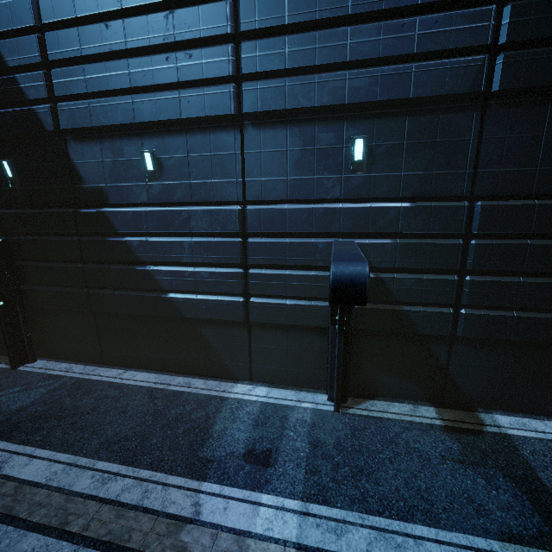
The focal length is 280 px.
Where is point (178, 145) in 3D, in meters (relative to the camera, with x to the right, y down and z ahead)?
(-2.92, -3.89, 8.22)

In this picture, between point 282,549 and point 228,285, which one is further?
point 228,285

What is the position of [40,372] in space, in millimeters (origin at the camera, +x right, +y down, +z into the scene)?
(-8815, 3607, 10352)

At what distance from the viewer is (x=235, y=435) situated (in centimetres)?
728

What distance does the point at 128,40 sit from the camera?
7637 millimetres

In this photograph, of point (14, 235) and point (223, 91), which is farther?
point (14, 235)

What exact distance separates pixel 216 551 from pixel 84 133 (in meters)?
11.3

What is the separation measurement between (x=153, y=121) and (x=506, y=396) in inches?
507

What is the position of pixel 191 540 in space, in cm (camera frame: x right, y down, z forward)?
(-152, 474, 495)

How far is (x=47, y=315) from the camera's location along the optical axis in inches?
425

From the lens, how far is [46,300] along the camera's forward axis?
408 inches

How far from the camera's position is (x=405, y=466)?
6.36 meters

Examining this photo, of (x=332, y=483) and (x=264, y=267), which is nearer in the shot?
(x=332, y=483)

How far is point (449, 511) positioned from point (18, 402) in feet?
39.3

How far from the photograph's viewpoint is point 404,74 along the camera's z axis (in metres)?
6.51

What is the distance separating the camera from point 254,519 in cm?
529

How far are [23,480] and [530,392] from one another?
12900 mm

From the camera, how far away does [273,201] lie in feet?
27.0

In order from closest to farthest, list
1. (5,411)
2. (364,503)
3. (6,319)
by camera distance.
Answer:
(364,503)
(5,411)
(6,319)

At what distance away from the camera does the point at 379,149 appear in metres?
7.16

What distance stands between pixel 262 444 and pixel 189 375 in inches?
164

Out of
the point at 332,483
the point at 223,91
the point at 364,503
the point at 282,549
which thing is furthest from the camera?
the point at 223,91

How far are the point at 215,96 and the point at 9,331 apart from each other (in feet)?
36.7
